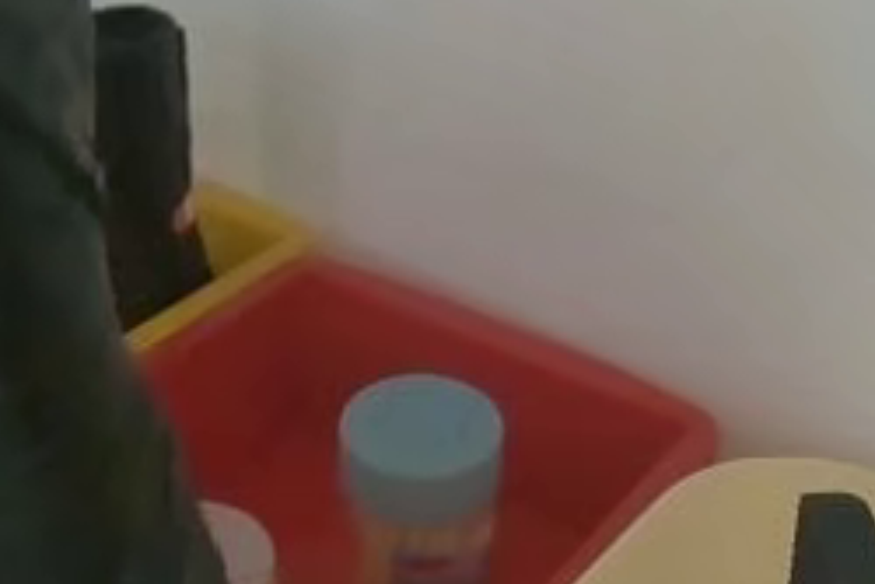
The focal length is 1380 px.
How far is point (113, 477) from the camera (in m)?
0.20
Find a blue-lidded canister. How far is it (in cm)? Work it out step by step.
Location: (421, 438)
Edges: (358, 515), (491, 515)
Apparent size = 491 - 358 = 133 px
Physical size ≈ 4.0 cm
Depth = focal length · physical size / apparent size = 1380 · 4.0 / 133 = 41.5 cm
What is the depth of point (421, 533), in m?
0.41
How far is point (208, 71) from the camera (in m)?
0.55
